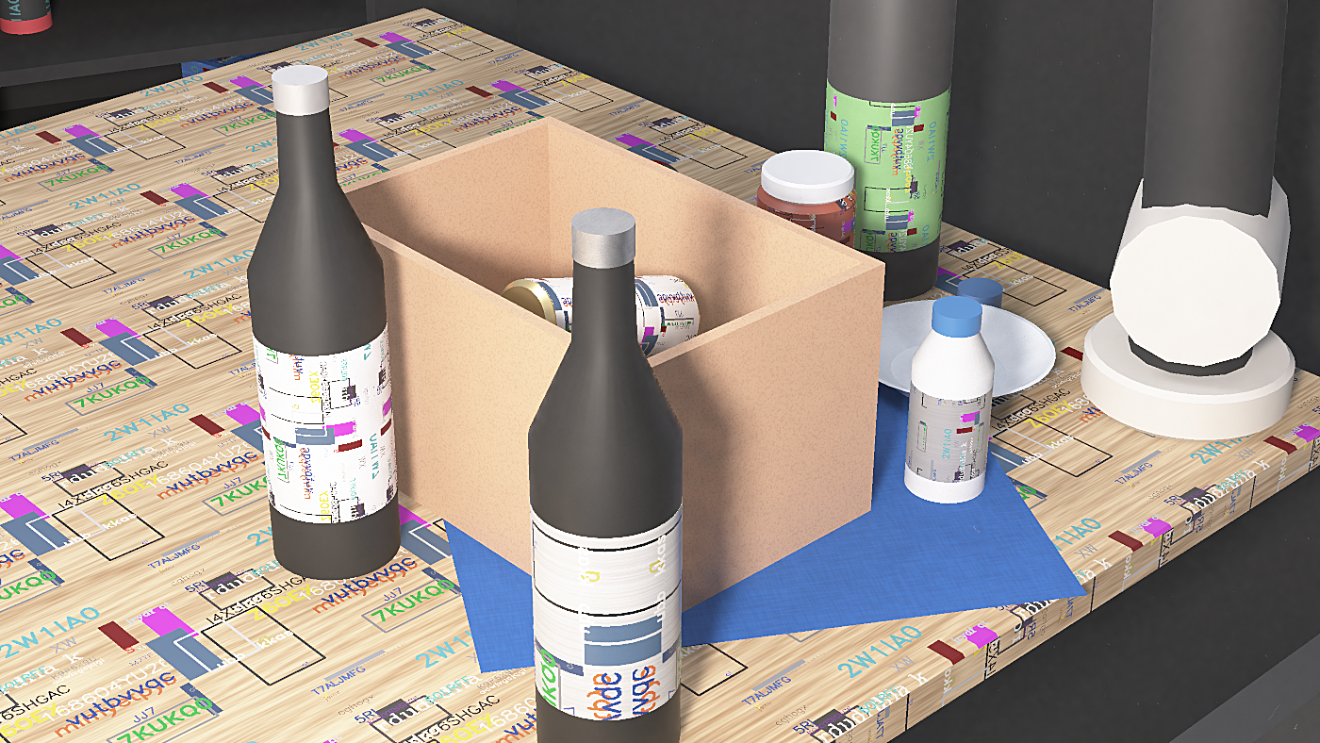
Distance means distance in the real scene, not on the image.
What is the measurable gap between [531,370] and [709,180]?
1.967ft

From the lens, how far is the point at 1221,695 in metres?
1.858

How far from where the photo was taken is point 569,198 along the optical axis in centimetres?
147.9

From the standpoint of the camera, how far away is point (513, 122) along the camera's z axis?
1.910 metres

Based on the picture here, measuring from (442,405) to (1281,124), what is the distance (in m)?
0.691

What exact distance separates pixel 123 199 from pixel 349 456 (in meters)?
0.590

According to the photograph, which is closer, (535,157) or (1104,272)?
(535,157)

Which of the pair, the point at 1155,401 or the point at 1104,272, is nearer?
the point at 1155,401

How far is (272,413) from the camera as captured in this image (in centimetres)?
126.0

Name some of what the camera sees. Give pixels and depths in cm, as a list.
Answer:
- bottle [321,355]: 123.1 cm

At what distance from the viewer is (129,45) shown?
2.372 metres

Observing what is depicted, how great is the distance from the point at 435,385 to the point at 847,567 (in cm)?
26.7

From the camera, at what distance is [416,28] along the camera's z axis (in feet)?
6.917

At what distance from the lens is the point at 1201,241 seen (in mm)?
1387

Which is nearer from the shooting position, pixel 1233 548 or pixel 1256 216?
pixel 1256 216

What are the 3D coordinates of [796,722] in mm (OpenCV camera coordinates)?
(73, 188, 1189)

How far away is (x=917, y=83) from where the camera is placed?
1.539m

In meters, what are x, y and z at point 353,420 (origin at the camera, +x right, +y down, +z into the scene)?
(-0.174, 0.027, 1.257)
